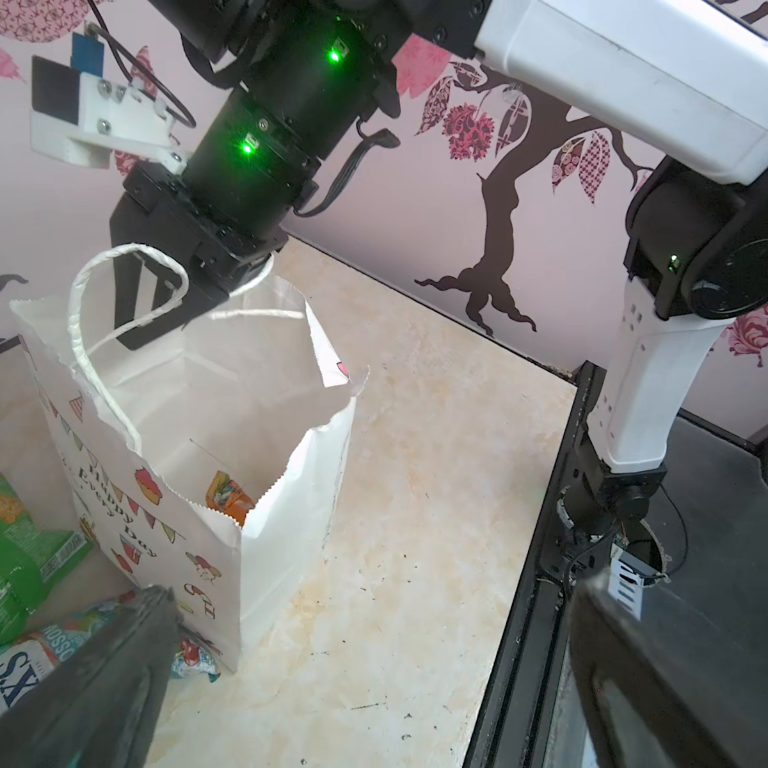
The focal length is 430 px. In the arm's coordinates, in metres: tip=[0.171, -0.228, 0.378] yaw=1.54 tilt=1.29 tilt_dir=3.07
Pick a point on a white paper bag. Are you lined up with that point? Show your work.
White paper bag: pixel (235, 398)
Where the gripper would land if lowered vertically: below the picture
Gap right in the picture ≈ -0.099 m
Gap up in the picture ≈ 0.261 m
Picture right, in the arm's axes = (cos(yaw), sin(yaw)) = (cos(1.54), sin(1.54)) = (0.031, 1.000)
Picture up, in the arm's axes = (-sin(yaw), cos(yaw)) = (-1.000, 0.031)
Move = gap right × picture right + gap up × picture up = -0.099 × (0.031, 1.000) + 0.261 × (-1.000, 0.031) = (-0.264, -0.091) m
Goal = tip + move = (0.171, -0.228) + (-0.264, -0.091) = (-0.093, -0.319) m
Distance to move = √((-0.264)² + (-0.091)²) = 0.279 m
Lined up (within 0.02 m)? 0.279 ≥ 0.02, so no
